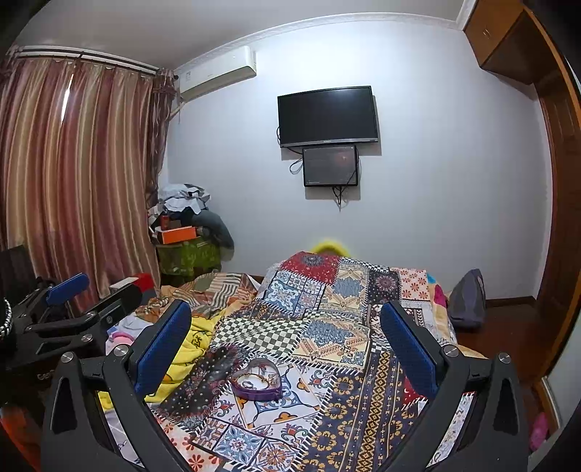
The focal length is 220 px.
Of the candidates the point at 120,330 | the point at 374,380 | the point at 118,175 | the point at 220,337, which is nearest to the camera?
the point at 374,380

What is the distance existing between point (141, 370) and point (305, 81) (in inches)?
74.92

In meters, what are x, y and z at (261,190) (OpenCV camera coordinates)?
(-0.181, -0.401, 1.795)

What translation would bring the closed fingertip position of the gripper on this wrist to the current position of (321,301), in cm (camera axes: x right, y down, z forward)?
(14.2, 19.7, 69.0)

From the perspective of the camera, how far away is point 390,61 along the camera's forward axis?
1150mm

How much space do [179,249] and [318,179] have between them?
1.187m

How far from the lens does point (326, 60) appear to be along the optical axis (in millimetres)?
1328

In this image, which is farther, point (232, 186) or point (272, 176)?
point (232, 186)

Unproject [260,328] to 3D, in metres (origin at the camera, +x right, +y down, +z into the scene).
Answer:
(-0.062, 0.235, 0.562)

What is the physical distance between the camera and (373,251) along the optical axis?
1580mm

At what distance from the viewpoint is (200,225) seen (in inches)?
68.67

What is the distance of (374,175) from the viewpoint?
1445 millimetres

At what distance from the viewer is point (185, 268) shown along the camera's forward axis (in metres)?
1.679

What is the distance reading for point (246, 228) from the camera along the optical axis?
1.928m

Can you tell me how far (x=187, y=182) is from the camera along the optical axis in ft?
6.750

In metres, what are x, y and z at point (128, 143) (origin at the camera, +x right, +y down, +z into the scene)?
(-1.417, -0.880, 1.544)

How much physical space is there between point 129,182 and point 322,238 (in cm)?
174.3

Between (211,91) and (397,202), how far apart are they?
193.7 centimetres

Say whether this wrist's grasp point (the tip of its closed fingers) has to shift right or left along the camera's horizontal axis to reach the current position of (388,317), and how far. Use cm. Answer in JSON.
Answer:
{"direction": "right", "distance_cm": 5.6}

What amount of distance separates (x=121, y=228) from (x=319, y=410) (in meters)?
1.945

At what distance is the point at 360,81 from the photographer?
4.239ft

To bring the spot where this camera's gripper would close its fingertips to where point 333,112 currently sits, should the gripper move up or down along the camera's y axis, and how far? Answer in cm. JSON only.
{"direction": "up", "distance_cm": 94.2}

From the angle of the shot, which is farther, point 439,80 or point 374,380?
point 439,80

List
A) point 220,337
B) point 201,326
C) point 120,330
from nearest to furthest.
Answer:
point 220,337, point 201,326, point 120,330

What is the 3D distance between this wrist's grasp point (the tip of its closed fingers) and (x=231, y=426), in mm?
325

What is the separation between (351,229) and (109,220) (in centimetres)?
196.5

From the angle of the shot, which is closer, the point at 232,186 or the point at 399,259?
the point at 399,259
